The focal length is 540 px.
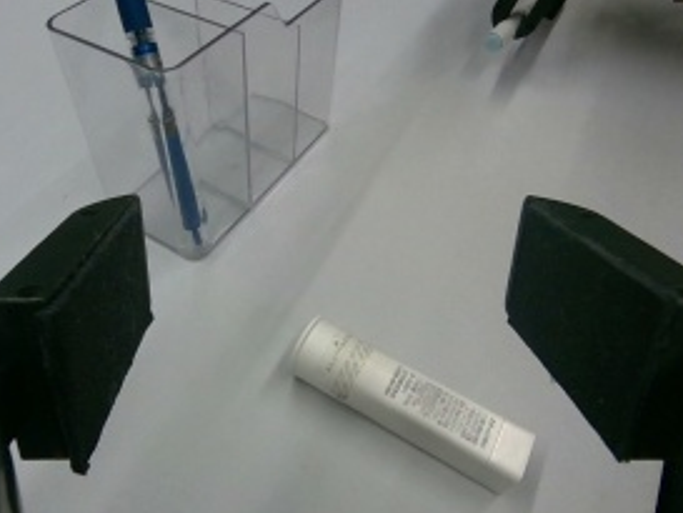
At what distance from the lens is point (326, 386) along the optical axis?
0.669 ft

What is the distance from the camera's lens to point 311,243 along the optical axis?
0.27 m

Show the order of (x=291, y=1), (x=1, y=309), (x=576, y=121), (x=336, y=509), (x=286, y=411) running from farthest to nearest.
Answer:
(x=576, y=121) → (x=291, y=1) → (x=286, y=411) → (x=336, y=509) → (x=1, y=309)

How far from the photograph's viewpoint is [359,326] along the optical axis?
0.24 m

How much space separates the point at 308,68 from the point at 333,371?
147mm

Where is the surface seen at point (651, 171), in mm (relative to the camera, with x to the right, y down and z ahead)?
(174, -48, 323)

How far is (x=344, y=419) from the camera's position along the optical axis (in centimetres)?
21.1

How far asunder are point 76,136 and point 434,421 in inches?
9.82

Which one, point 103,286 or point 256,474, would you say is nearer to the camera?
point 103,286

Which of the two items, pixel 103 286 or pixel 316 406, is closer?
pixel 103 286

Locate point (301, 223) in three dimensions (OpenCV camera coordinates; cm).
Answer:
(-2.1, -1.6, 27.4)

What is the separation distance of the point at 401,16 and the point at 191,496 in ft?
1.18

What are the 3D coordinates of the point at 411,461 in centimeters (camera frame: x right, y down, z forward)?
(2.5, 7.6, 20.4)

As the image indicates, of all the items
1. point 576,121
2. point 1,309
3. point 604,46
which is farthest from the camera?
point 604,46

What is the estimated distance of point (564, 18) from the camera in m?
0.43

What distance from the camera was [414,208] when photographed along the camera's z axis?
28.7cm

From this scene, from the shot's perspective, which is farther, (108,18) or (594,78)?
(594,78)

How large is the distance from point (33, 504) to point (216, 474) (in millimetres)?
64

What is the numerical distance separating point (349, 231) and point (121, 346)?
0.19 meters

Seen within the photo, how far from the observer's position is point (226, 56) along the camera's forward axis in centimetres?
19.6

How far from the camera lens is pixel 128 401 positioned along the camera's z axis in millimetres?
207

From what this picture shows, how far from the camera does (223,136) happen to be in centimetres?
21.9

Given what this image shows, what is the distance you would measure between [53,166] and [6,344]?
0.25 m
